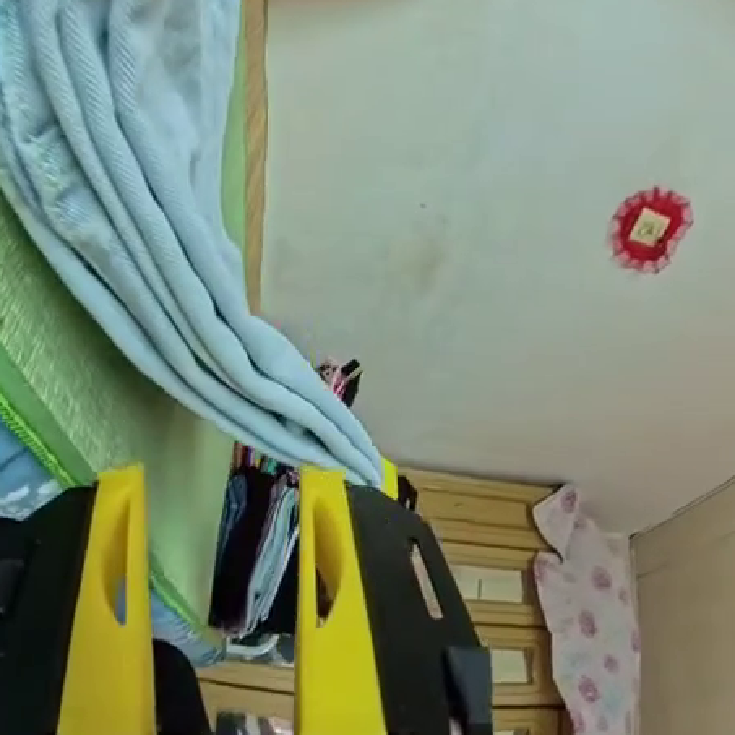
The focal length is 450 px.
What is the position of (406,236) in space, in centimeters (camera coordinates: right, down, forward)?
(9.8, -30.1, 107.4)

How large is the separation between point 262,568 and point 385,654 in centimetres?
83.7

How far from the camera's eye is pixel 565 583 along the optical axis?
165.0cm

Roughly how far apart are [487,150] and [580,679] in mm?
1704

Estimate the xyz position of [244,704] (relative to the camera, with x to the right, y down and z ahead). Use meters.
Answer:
(-0.349, 1.095, 1.182)

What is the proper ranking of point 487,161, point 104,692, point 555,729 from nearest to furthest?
1. point 104,692
2. point 487,161
3. point 555,729

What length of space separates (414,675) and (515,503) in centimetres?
192.6

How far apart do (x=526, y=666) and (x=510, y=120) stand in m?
1.626

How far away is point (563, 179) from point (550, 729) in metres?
1.696

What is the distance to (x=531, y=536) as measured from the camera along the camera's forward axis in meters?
1.751

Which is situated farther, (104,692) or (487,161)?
(487,161)

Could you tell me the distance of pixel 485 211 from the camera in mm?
1022

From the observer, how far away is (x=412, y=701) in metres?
0.062

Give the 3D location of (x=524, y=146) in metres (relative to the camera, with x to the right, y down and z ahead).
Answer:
(0.338, -0.453, 0.903)

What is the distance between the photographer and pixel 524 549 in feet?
5.594

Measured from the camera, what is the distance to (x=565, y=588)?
1.636 m

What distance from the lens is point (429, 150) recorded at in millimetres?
921

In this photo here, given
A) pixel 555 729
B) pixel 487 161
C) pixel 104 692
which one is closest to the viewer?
pixel 104 692

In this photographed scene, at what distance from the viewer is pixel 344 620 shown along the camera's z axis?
0.074m

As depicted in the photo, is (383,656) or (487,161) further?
(487,161)

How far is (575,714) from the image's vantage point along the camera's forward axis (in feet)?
4.283

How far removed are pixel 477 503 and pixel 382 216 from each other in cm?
120.8
